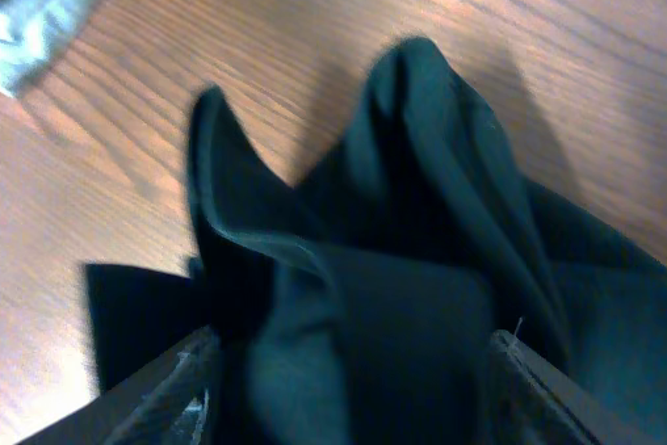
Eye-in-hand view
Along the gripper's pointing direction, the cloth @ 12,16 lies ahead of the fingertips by twenty-four centimetres.
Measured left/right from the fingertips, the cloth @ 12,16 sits twenty-three centimetres to the left.
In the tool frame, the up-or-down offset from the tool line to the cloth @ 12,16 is seven centimetres up.
